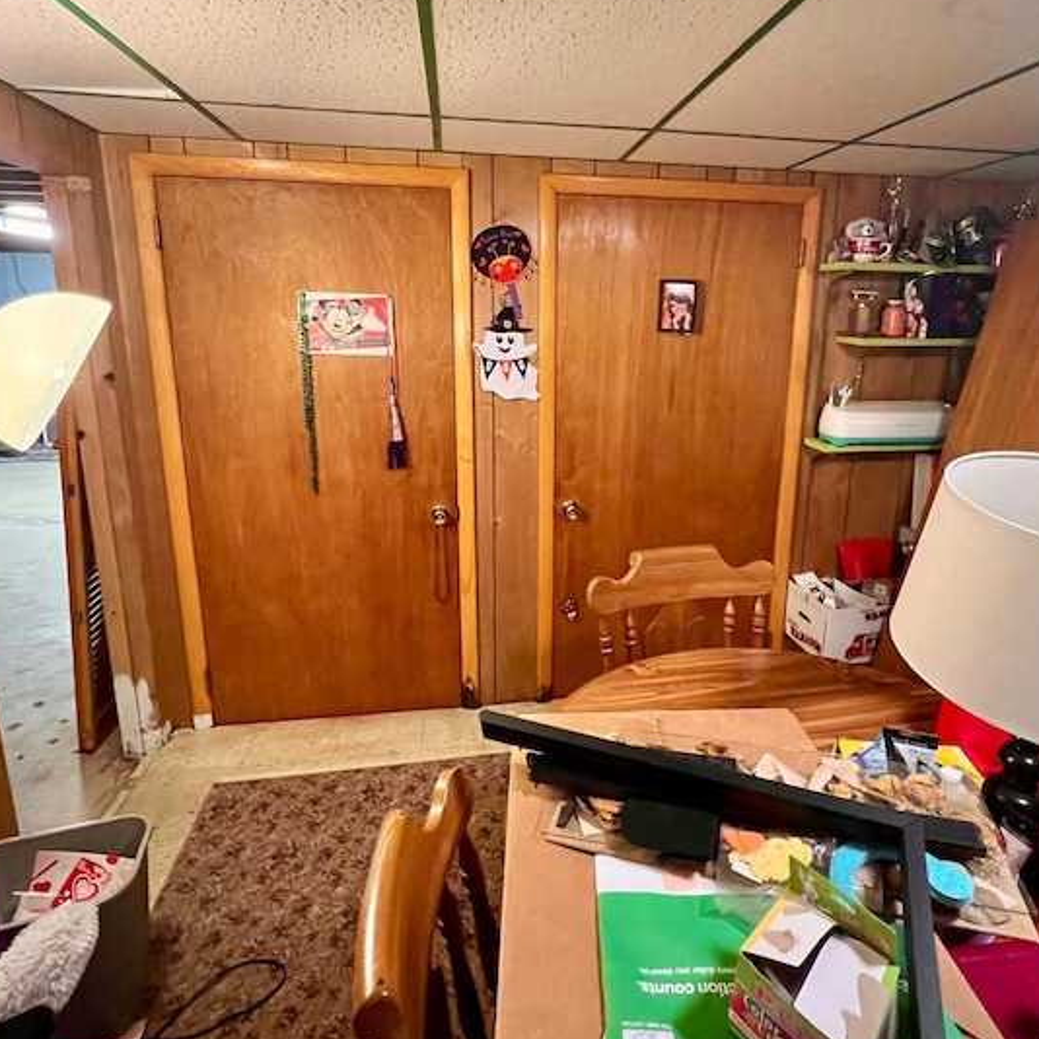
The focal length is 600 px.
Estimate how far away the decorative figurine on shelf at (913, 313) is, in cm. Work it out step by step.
Edges: (913, 279), (917, 339)
True span ≈ 22.2 cm
Apparent span = √((917 - 913)² + (339 - 279)²) = 60 px
Depth = focal length · true span / apparent span = 600 · 22.2 / 60 = 222.0 cm
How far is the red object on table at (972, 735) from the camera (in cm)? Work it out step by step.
Edges: (935, 723), (1000, 758)
True span ≈ 16.5 cm
Apparent span = √((1000 - 935)² + (758 - 723)²) = 74 px
Depth = focal length · true span / apparent span = 600 · 16.5 / 74 = 133.8 cm
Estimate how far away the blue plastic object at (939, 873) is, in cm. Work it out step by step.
Edges: (827, 870), (974, 885)
True span ≈ 21.5 cm
Apparent span = √((974 - 827)² + (885 - 870)²) = 148 px
Depth = focal length · true span / apparent span = 600 · 21.5 / 148 = 87.2 cm
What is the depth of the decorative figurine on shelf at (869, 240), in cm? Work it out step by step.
Edges: (840, 241), (892, 241)
True span ≈ 18.6 cm
Apparent span = 892 - 840 = 52 px
Depth = focal length · true span / apparent span = 600 · 18.6 / 52 = 214.6 cm
